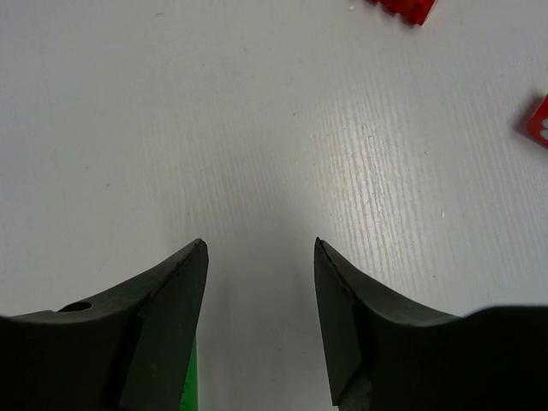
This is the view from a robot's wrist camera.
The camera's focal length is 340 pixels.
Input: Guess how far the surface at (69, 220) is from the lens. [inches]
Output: I'd say 10.8 inches.
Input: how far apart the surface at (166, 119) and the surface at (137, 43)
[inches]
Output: Looks like 2.7 inches.
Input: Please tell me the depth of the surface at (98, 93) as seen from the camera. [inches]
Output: That's 10.8 inches.
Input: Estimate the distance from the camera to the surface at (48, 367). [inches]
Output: The depth is 2.0 inches.
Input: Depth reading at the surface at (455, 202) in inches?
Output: Estimated at 9.2 inches.
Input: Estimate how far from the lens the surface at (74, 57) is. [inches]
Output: Its depth is about 10.9 inches.
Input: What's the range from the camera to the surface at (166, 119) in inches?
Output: Roughly 10.4 inches.
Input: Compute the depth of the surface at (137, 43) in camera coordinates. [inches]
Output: Roughly 10.7 inches from the viewpoint.
